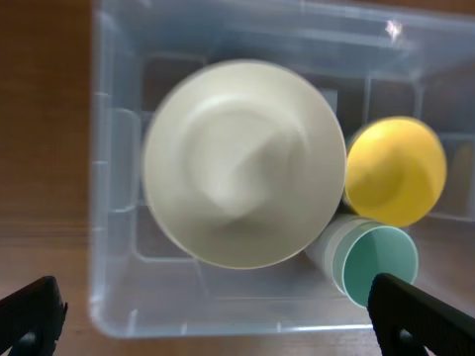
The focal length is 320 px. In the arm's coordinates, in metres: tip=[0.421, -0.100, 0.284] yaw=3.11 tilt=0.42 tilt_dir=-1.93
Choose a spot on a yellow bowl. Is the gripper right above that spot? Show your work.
Yellow bowl: pixel (395, 166)
Where the gripper would land: (185, 196)
Gap right in the picture ≈ 0.248 m
Gap up in the picture ≈ 0.034 m
Picture right, in the arm's axes = (cos(yaw), sin(yaw)) = (cos(3.11), sin(3.11)) = (-1.000, 0.032)
Picture up, in the arm's axes = (-sin(yaw), cos(yaw)) = (-0.032, -1.000)
Move = gap right * picture right + gap up * picture up = 0.248 * (-1.000, 0.032) + 0.034 * (-0.032, -1.000) = (-0.249, -0.026) m
Target = tip + move = (0.421, -0.100) + (-0.249, -0.026) = (0.172, -0.126) m
Distance to move = sqrt((-0.249)^2 + (-0.026)^2) = 0.250 m
Lined up (within 0.02 m)? 0.250 >= 0.02, so no
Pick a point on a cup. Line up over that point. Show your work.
Cup: pixel (378, 243)
Where the gripper would land: (185, 196)
Gap right in the picture ≈ 0.177 m
Gap up in the picture ≈ -0.037 m
Picture right, in the arm's axes = (cos(yaw), sin(yaw)) = (cos(3.11), sin(3.11)) = (-1.000, 0.032)
Picture up, in the arm's axes = (-sin(yaw), cos(yaw)) = (-0.032, -1.000)
Move = gap right * picture right + gap up * picture up = 0.177 * (-1.000, 0.032) + (-0.037) * (-0.032, -1.000) = (-0.176, 0.043) m
Target = tip + move = (0.421, -0.100) + (-0.176, 0.043) = (0.245, -0.057) m
Distance to move = sqrt((-0.176)^2 + 0.043^2) = 0.181 m
Lined up before the move (within 0.02 m)? 0.181 >= 0.02, so no
